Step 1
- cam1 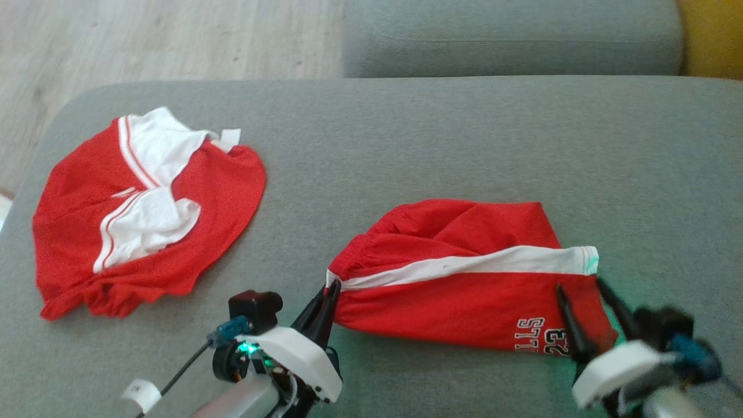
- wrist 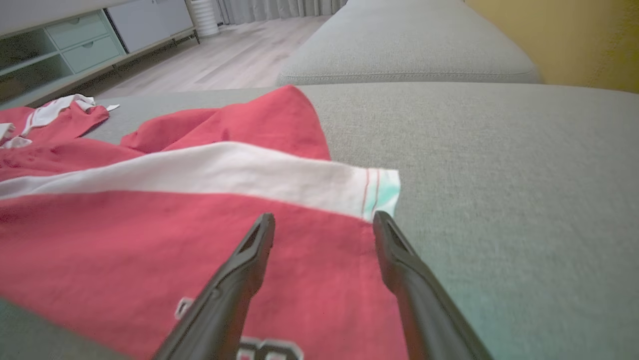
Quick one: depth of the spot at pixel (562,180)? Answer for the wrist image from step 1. 17cm
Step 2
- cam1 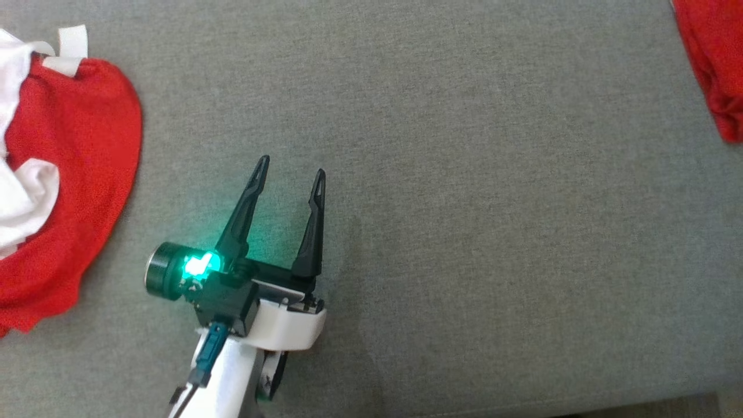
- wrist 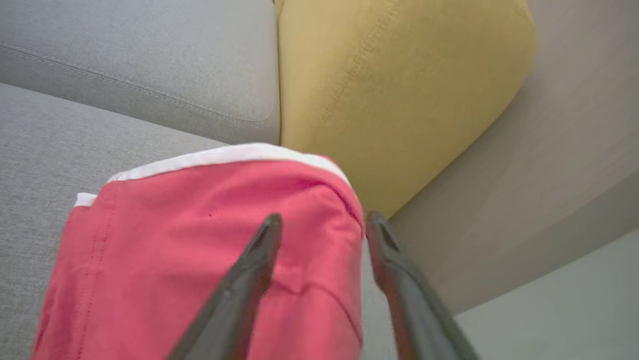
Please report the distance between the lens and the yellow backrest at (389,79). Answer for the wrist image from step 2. 34cm
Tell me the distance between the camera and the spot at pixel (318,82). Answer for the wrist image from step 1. 52cm
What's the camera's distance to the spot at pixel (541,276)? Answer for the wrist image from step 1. 13cm
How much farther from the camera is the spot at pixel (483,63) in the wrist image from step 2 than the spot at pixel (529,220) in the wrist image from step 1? 19cm
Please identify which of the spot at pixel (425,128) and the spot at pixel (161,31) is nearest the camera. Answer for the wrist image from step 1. The spot at pixel (425,128)
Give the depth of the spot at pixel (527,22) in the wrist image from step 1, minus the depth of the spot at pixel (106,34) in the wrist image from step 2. 18cm
